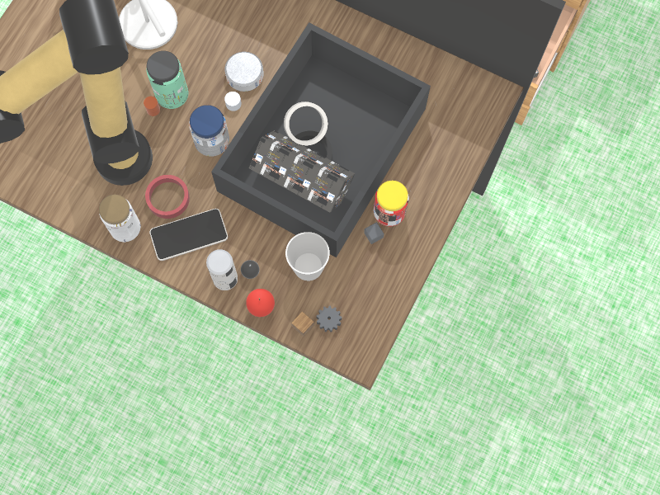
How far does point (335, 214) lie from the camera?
7.465 ft

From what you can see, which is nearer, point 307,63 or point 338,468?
point 307,63

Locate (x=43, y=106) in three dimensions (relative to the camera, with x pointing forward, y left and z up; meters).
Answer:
(2.349, 0.641, 0.316)

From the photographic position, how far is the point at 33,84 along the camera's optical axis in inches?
72.60

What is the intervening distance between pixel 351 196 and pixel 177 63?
46.7cm

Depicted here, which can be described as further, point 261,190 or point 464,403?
point 464,403

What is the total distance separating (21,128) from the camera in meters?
1.94

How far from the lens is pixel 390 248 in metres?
2.26

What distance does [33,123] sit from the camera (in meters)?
2.34

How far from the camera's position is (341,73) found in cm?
237.2

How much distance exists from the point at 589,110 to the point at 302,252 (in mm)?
1293

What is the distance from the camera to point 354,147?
2.32 metres

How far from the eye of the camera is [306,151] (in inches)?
88.04

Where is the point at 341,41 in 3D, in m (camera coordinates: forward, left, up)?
(2.265, -0.024, 0.444)

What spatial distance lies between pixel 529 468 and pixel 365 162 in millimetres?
1045

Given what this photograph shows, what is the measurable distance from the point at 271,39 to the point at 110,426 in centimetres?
116.4
